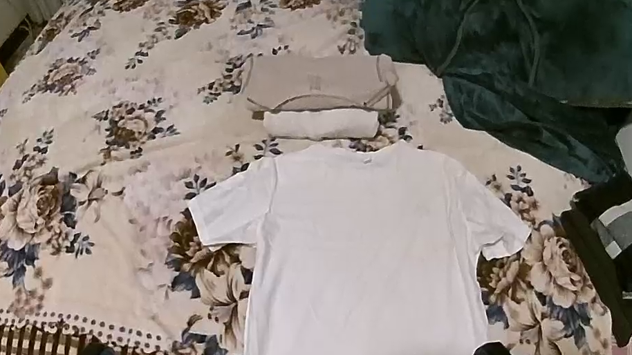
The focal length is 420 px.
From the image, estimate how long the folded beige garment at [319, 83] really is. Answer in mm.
307 millimeters

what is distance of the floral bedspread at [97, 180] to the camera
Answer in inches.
31.1 inches

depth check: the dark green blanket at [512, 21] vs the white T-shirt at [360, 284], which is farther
the dark green blanket

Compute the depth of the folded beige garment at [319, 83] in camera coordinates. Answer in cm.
81.6 centimeters

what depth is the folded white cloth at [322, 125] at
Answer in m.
0.825 meters

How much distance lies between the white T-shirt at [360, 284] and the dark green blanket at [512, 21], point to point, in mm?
761 millimeters

